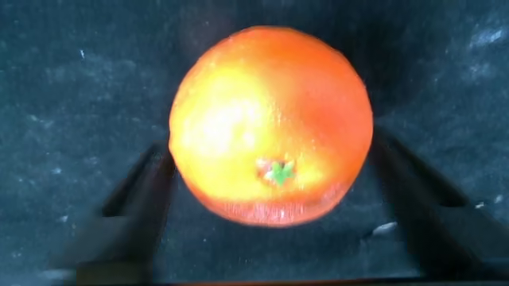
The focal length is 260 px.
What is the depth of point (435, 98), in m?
0.128
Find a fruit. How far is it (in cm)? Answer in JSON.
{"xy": [271, 115], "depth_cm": 7.1}
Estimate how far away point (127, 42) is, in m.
0.108
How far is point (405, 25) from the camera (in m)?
0.110
